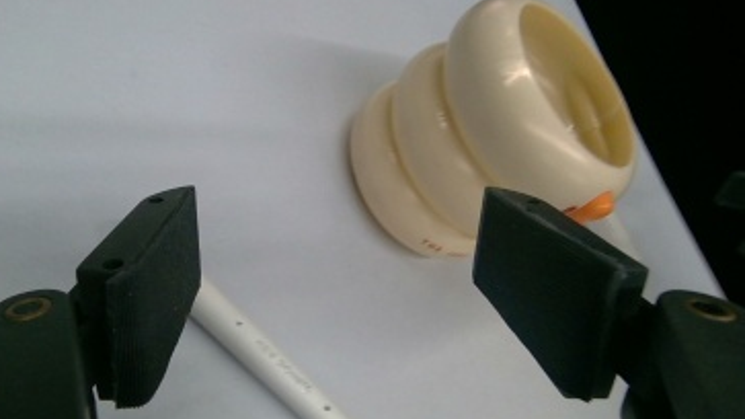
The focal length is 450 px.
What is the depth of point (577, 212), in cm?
17.3
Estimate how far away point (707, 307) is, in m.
0.069
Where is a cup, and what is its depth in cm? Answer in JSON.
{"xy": [491, 122], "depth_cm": 16.4}
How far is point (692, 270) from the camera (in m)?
0.453
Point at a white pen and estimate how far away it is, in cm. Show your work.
Pixel: (271, 368)
Edge pixels: (272, 391), (297, 366)
Apparent size = sqrt((297 - 272)**2 + (391 - 366)**2) = 35 px
Actual size ~ 1.2 cm
Depth = focal length * actual size / apparent size = 450 * 1.2 / 35 = 15.4 cm
